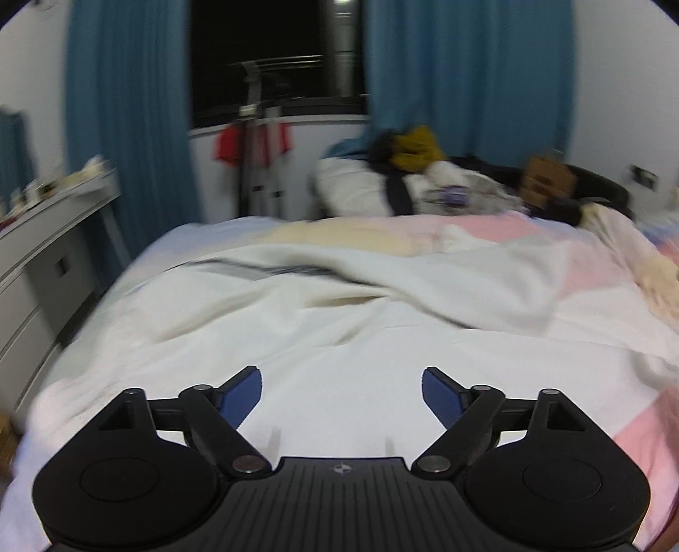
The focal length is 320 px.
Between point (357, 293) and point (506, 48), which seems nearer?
point (357, 293)

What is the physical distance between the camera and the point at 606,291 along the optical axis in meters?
0.54

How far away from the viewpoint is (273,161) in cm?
136.8

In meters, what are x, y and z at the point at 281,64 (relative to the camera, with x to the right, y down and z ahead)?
(-0.366, -1.349, 1.469)

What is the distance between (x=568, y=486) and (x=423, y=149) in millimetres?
1489

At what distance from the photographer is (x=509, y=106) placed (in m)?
1.54

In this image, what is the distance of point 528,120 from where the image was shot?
5.248ft

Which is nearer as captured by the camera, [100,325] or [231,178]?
[100,325]

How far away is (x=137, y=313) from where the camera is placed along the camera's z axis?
461 millimetres

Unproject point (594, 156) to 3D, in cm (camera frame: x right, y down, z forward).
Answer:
(167.4, -94.2, 149.6)

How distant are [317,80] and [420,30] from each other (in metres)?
0.68

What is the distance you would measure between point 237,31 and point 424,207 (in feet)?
4.92

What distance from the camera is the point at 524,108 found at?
155.0cm

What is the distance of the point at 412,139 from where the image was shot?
1.38m

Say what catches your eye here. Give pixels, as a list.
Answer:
- grey dresser (46, 263)
- white garment (323, 323)
- dark window (271, 59)

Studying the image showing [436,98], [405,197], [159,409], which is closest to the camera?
[159,409]

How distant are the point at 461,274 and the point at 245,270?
347 millimetres

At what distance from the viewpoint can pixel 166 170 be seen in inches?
58.95
